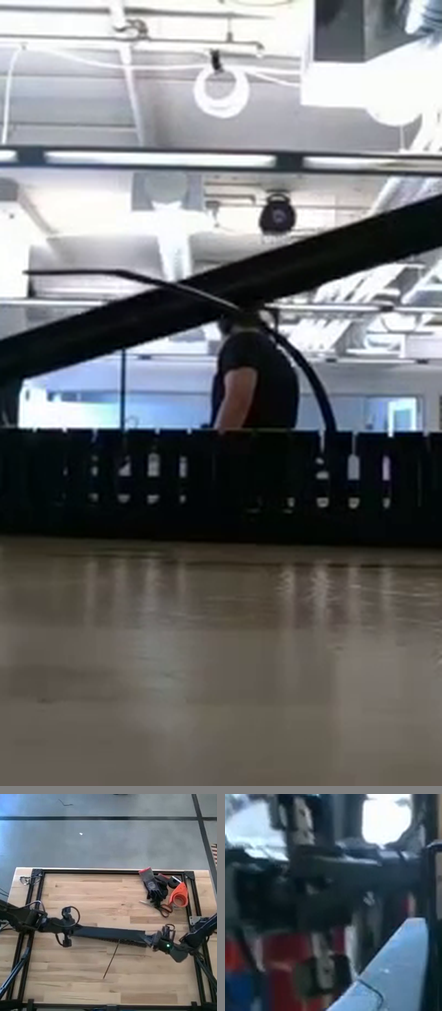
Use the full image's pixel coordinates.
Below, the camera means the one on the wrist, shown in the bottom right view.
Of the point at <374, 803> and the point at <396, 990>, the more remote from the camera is the point at <374, 803>.
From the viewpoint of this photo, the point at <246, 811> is 46 inches away.
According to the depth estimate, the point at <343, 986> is 18 inches from the camera.
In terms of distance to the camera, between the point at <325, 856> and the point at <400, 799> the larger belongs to the point at <400, 799>.
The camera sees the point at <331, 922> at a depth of 17 inches.
